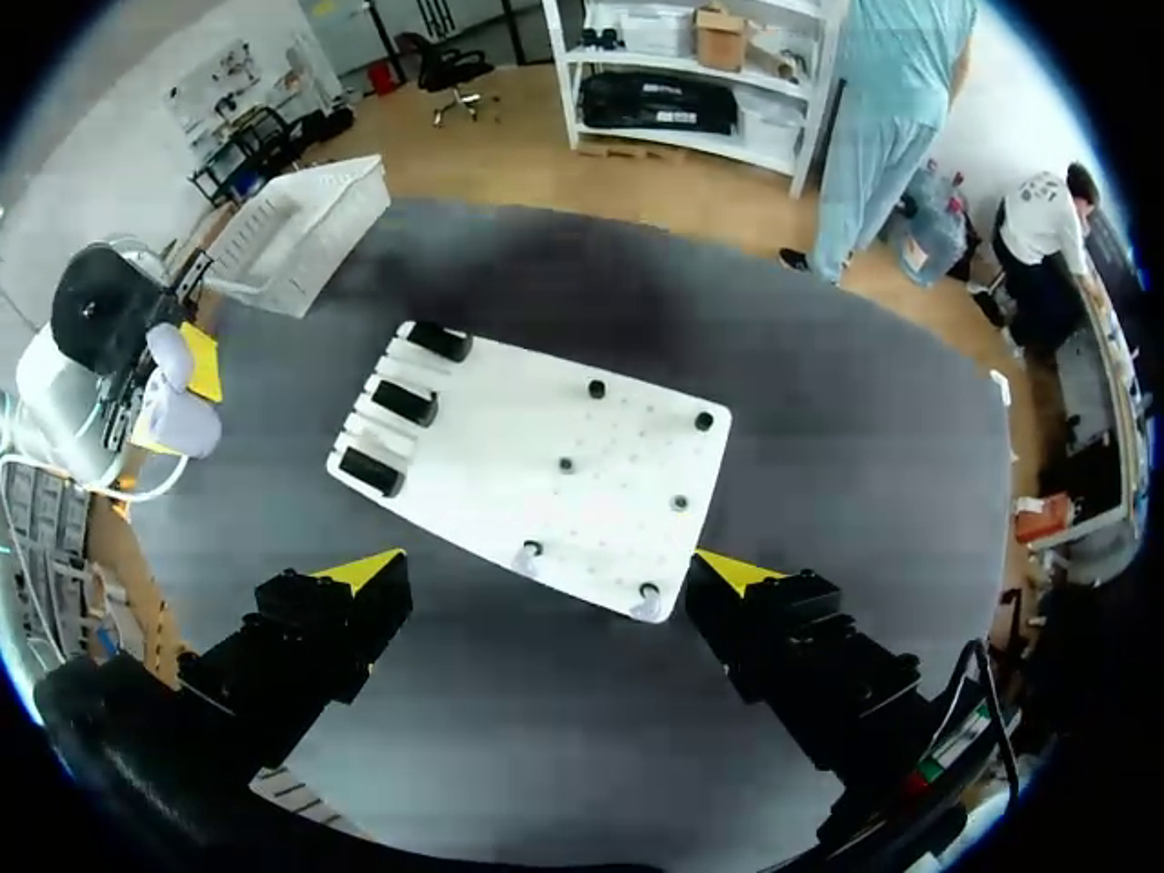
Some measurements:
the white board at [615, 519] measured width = 16 cm
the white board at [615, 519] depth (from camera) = 25 cm
